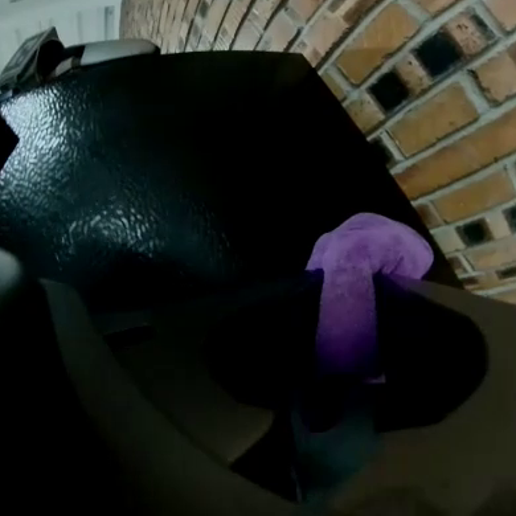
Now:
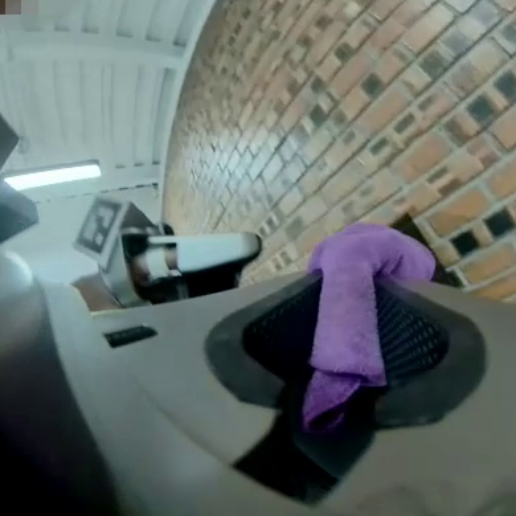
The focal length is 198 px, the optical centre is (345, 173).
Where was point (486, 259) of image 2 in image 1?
[422, 114]
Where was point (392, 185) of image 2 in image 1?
[289, 31]
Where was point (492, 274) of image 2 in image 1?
[435, 139]
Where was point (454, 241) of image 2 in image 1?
[373, 90]
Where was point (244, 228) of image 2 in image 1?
hidden
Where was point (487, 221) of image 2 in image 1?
[418, 52]
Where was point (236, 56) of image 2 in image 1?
out of view
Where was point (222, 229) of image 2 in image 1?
hidden
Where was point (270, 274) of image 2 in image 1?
hidden
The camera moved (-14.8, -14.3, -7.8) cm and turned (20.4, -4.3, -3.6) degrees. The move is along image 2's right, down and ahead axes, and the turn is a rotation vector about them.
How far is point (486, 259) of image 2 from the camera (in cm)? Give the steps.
In image 1: (422, 114)
Lens distortion: too large to triangulate
Estimated depth ≈ 31.4 cm
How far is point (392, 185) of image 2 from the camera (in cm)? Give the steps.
In image 1: (289, 31)
Lens distortion: too large to triangulate
Estimated depth ≈ 40.4 cm
